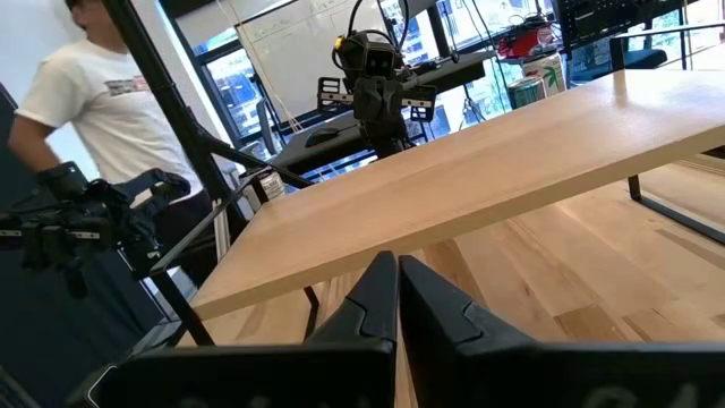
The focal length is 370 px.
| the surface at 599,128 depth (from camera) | 0.25 m |
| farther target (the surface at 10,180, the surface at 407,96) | The surface at 10,180 |
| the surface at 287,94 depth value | 3.63 m |
